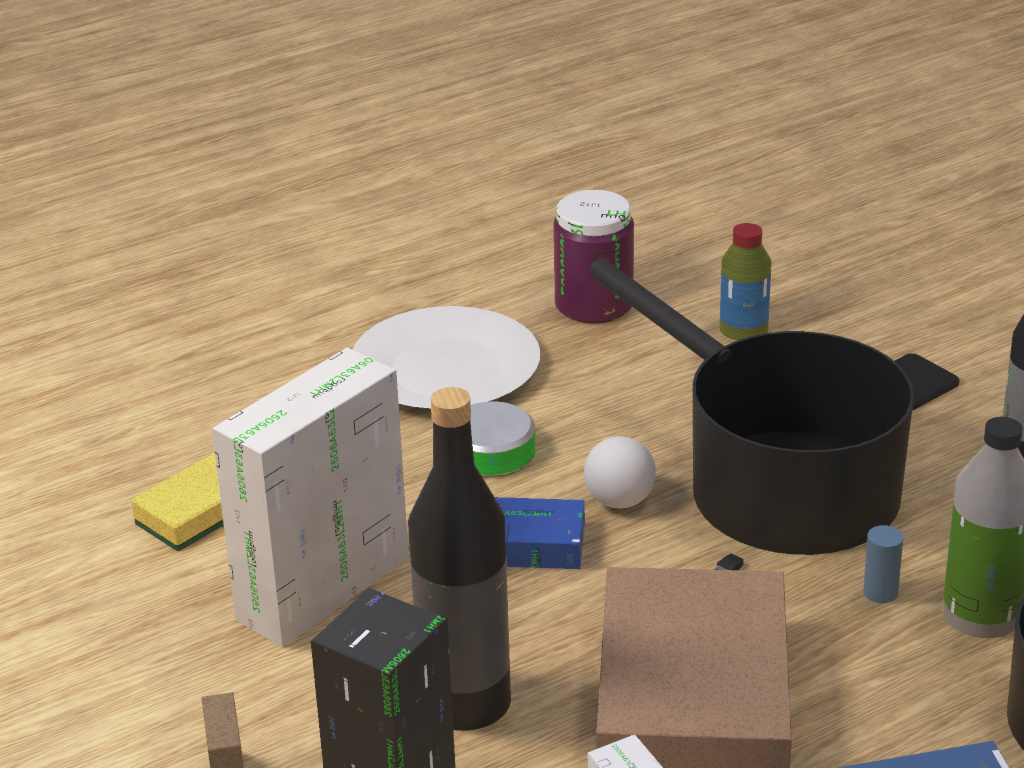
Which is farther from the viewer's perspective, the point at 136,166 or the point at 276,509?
the point at 136,166

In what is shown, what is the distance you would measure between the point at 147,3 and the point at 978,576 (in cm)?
167.2

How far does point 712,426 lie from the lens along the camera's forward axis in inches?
75.41

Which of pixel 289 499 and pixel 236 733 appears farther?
pixel 289 499

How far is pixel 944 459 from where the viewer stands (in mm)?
2055

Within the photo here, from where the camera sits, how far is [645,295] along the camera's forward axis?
206.6 centimetres

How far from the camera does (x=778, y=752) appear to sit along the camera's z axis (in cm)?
166.1

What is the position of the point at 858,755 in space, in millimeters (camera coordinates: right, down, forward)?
(277, 297, 1718)

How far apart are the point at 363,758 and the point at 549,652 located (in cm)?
31.3

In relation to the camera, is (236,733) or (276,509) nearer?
(236,733)

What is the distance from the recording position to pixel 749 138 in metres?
2.628

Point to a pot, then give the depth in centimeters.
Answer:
(789, 412), 208.2 centimeters

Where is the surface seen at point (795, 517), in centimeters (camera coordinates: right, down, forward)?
(25.2, 11.9, 191.4)

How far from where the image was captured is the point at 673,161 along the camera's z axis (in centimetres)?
258.2

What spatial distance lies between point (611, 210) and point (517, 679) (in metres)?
0.613

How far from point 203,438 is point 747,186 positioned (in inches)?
30.10

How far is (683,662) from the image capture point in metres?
1.731

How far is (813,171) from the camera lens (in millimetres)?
2552

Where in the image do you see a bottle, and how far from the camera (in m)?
(745, 284), 2.204 m
